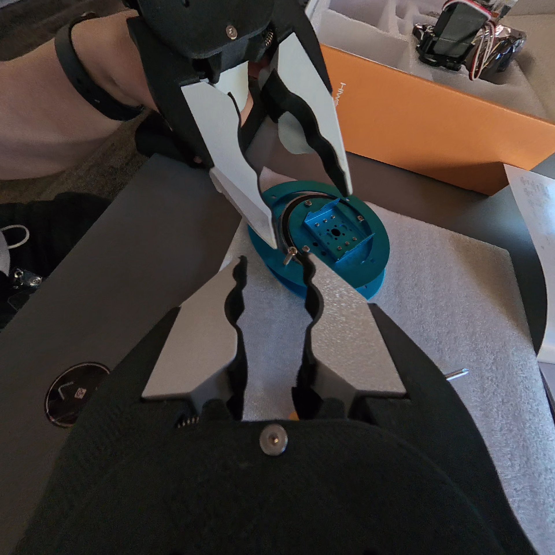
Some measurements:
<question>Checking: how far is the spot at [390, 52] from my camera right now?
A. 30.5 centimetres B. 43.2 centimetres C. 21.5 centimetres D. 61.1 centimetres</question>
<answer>A</answer>
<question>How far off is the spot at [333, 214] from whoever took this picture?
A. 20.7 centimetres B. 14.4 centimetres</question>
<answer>A</answer>
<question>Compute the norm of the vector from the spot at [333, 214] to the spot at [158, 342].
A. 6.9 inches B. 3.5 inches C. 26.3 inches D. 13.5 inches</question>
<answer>A</answer>
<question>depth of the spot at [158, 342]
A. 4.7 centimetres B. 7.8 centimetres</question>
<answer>B</answer>
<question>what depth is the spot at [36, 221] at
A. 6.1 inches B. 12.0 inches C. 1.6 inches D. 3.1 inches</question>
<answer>B</answer>
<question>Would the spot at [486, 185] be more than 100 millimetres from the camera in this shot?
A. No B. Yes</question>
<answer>B</answer>
